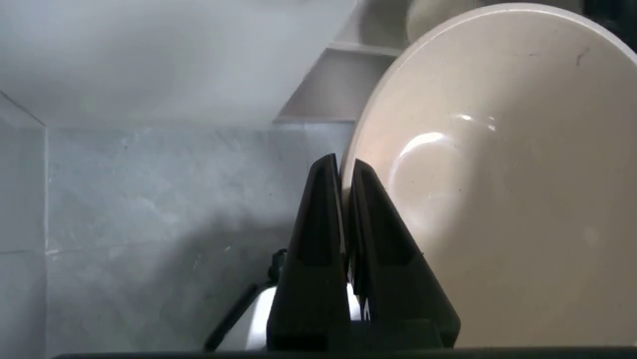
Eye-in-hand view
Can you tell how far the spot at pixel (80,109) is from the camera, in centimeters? 50 cm.
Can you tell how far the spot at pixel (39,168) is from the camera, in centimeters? 60 cm.
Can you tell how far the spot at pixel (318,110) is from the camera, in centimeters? 75 cm.
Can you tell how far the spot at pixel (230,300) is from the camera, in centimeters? 72 cm.
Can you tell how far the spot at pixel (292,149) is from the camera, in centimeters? 82 cm.
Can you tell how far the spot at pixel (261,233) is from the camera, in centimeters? 76 cm.
